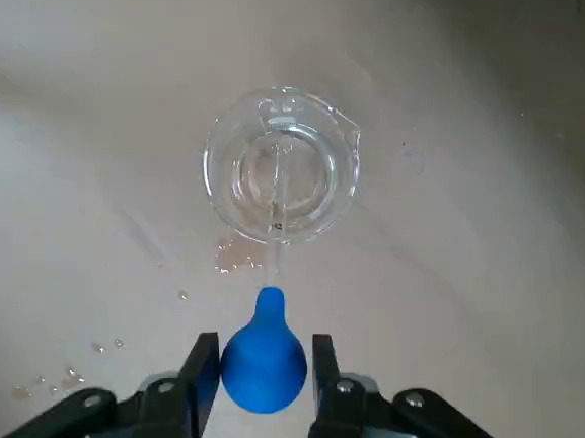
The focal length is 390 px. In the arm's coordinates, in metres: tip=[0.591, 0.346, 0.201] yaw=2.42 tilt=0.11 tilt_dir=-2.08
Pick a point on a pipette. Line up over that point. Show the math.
Pipette: at (265, 349)
Going straight down, the gripper lands at: (267, 351)
Error right in the picture ≈ -0.001 m
Error up in the picture ≈ 0.003 m
Picture right, in the arm's axes = (cos(yaw), sin(yaw)) = (cos(2.42), sin(2.42)) = (-0.751, 0.661)
Picture up, in the arm's axes = (-sin(yaw), cos(yaw)) = (-0.661, -0.751)
Move = error right × picture right + error up × picture up = -0.001 × (-0.751, 0.661) + 0.003 × (-0.661, -0.751) = (-0.001, -0.003) m
New position = tip + move = (0.591, 0.346) + (-0.001, -0.003) = (0.590, 0.343) m
Length of the move = √((-0.001)² + (-0.003)²) = 0.003 m
Lined up before the move (within 0.02 m)? 0.003 < 0.02, so yes
